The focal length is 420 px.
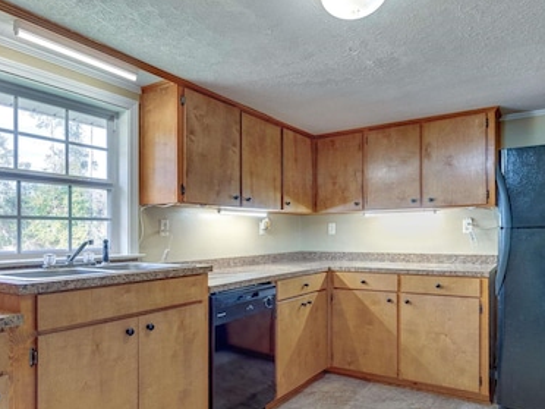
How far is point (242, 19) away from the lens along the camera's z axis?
1.95 m

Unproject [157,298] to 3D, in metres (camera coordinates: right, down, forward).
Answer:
(-0.56, 0.46, 1.99)

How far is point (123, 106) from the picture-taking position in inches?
106

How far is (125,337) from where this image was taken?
182 centimetres

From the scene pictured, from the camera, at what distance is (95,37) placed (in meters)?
2.10

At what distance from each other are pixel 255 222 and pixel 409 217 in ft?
4.62

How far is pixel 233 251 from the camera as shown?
138 inches

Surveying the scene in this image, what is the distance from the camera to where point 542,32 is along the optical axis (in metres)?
2.09

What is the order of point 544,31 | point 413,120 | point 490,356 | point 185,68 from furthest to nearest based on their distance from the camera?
point 413,120 > point 490,356 > point 185,68 > point 544,31

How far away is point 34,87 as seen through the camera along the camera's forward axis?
2293 millimetres

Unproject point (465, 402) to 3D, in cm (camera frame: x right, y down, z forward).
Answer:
(140, 144, 297)

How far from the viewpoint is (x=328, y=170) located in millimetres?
4030

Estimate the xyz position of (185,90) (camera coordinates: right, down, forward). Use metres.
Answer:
(-0.55, -0.71, 2.71)

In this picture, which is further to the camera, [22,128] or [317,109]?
[317,109]

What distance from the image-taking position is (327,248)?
4.33m

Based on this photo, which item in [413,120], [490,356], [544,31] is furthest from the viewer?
[413,120]

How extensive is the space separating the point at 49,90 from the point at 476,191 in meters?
2.98

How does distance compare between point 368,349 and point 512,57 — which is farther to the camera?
point 368,349

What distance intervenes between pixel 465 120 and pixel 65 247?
2986mm

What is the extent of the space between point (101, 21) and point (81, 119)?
80 centimetres

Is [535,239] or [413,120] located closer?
[535,239]

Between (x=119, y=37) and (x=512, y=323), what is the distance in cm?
289

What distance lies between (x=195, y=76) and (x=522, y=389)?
2875 millimetres
